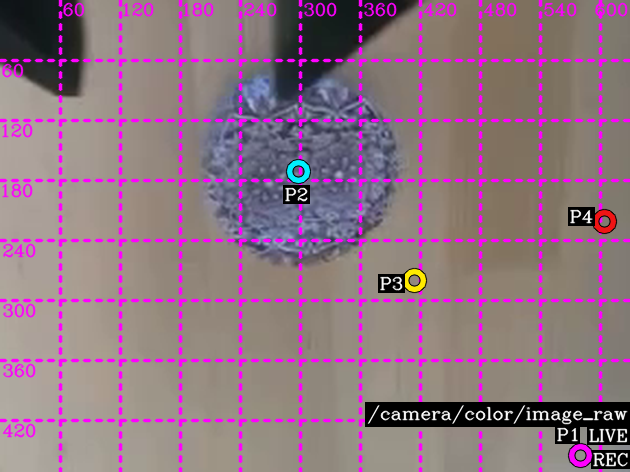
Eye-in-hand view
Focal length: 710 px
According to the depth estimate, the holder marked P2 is 22.9cm from the camera.
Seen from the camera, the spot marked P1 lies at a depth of 34.4cm.
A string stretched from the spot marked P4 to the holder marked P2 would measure 14.3cm.
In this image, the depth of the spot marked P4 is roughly 30.2cm.
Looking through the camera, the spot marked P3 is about 29.4cm away.
